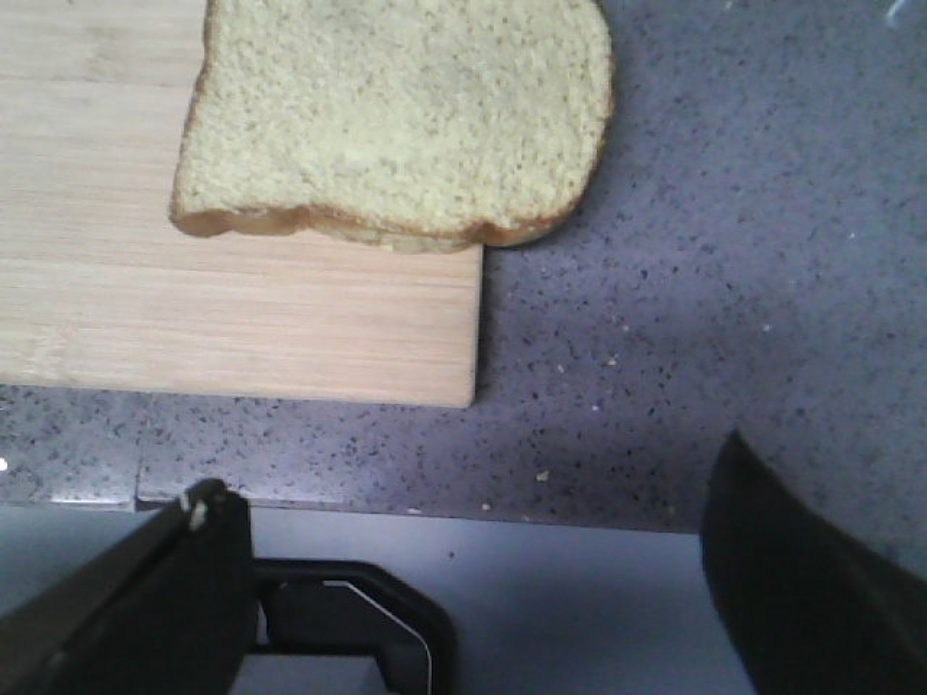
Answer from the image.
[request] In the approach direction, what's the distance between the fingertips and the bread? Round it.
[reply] Around 15 cm.
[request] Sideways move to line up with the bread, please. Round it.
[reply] 3 cm left.
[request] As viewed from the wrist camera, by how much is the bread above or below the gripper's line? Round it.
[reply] 5 cm up.
